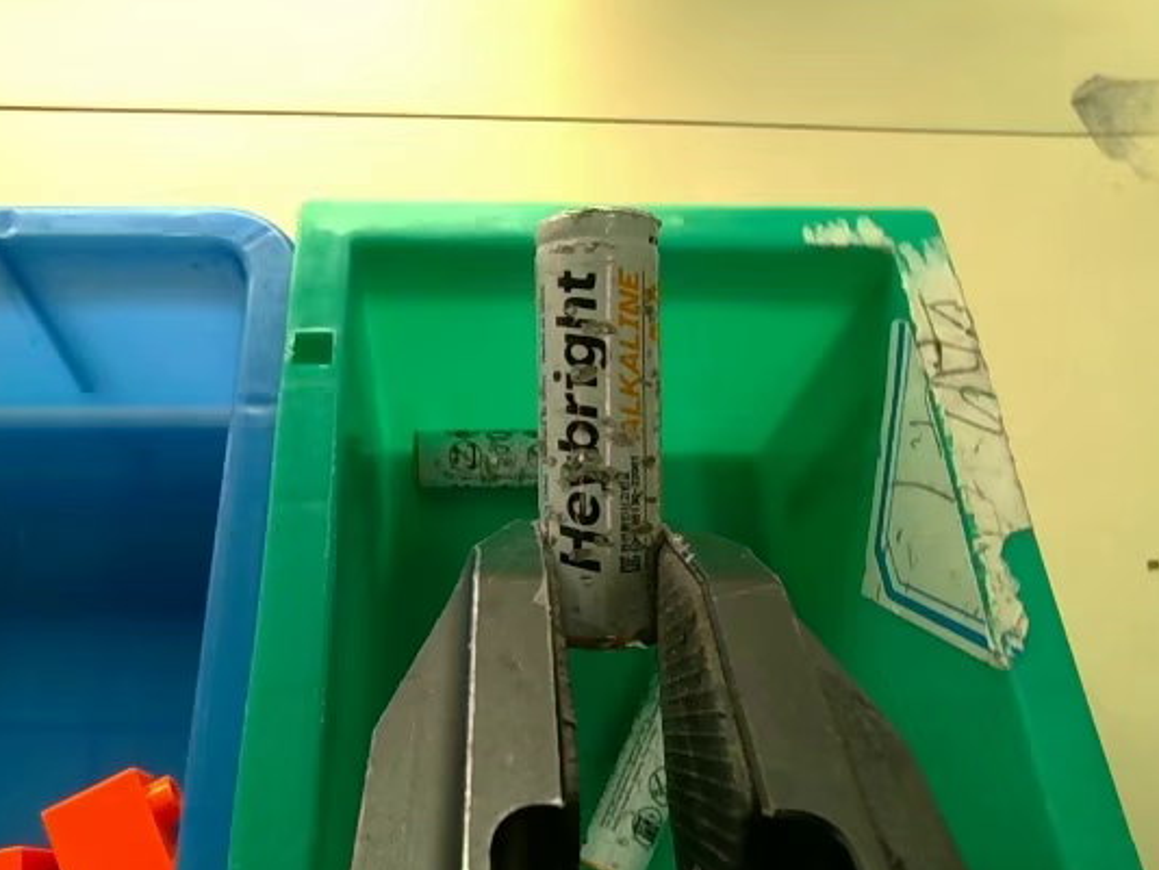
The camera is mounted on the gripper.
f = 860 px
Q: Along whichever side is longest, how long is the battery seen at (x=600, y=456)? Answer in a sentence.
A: At full length, the battery seen at (x=600, y=456) measures close to 0.048 metres.
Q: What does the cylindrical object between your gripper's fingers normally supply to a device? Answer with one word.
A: Power
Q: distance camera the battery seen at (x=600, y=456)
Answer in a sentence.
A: The battery seen at (x=600, y=456) lies at roughly 0.094 metres from the camera.
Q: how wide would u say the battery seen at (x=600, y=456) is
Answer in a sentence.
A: The width of the battery seen at (x=600, y=456) is 0.013 metres.
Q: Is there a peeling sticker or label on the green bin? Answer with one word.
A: Yes
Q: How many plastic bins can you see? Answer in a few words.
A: Two bins
